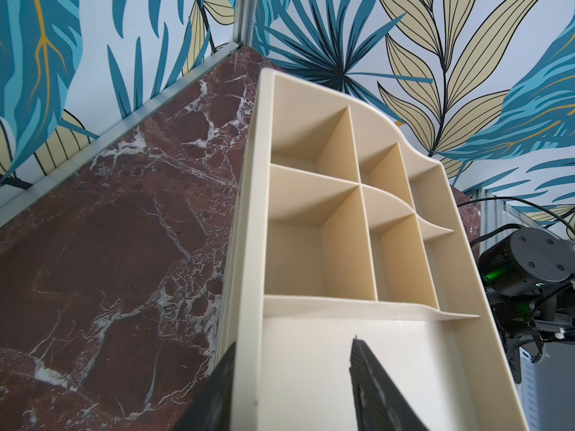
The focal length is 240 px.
1. What's the range from the camera to the surface at (348, 398)?
A. 19.2 inches
B. 35.8 inches
C. 5.6 inches
D. 10.3 inches
C.
2. Judging by depth only, is the surface at (438, 118) nearer to the viewer than the top tray near (247, 223)?
A. Yes
B. No
B.
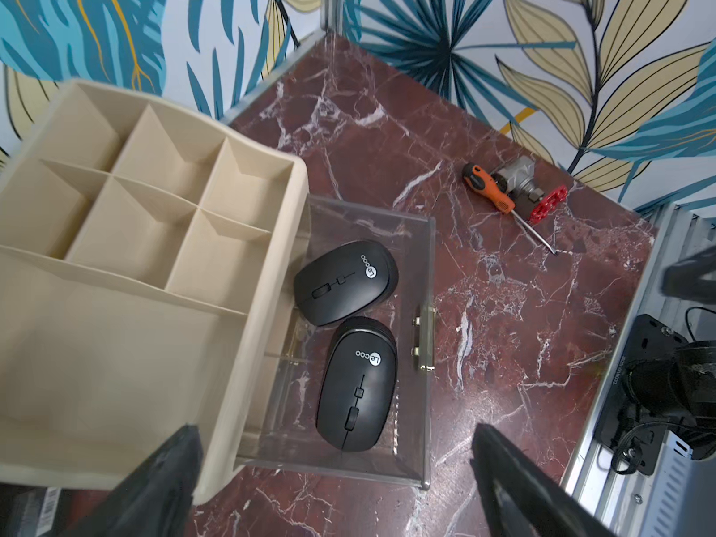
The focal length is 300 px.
3. What's the range from the camera to the surface at (269, 157)?
A. 8.3 inches
B. 4.6 inches
A.
4. Judging by depth only, is the surface at (656, 479) nearer to the viewer than the surface at (565, 75)?
A. Yes
B. No
A.
